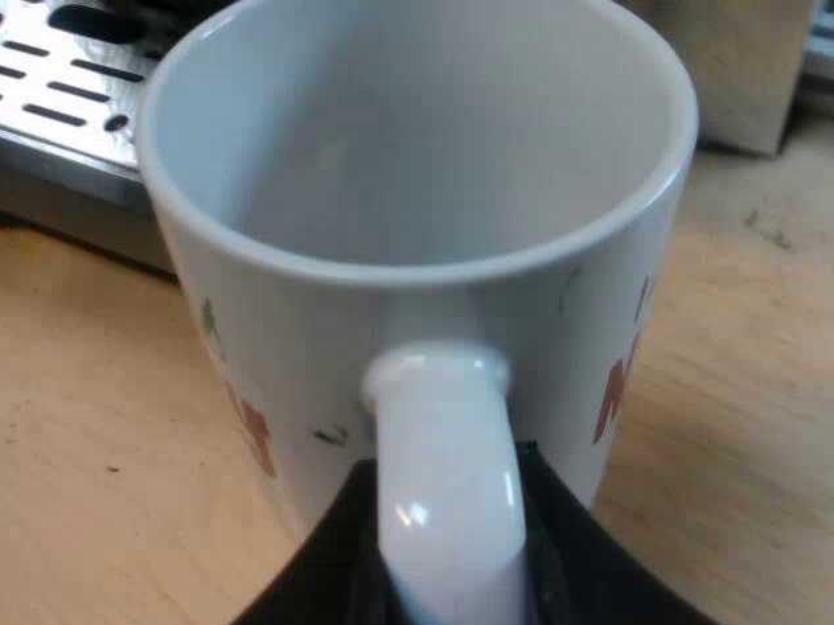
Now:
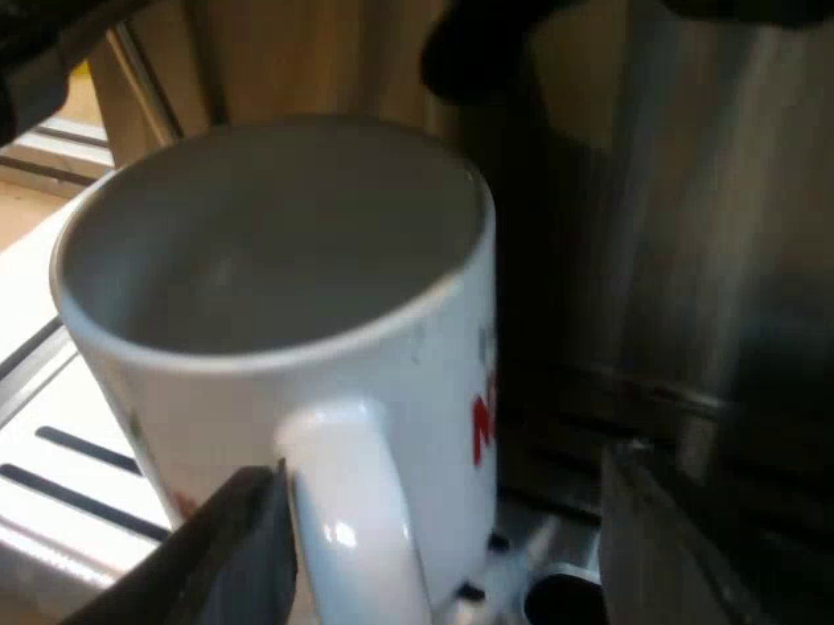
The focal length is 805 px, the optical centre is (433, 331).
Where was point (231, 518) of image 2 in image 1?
on the gripper
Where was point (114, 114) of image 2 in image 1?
out of view
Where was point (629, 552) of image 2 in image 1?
on the gripper
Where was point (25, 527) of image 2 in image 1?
out of view
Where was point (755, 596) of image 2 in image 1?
on the gripper
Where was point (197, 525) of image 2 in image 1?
on the gripper
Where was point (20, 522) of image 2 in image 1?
out of view
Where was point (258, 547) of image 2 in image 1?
on the gripper
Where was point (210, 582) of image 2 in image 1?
on the gripper
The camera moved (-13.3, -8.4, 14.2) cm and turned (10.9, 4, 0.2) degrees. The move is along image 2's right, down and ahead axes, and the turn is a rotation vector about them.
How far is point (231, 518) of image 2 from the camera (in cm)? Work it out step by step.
In image 1: it moves with the camera, so can't triangulate
Depth by eye ≈ 10.2 cm
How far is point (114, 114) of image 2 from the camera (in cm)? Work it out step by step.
In image 1: out of view, so can't triangulate
Depth by eye ≈ 27.5 cm
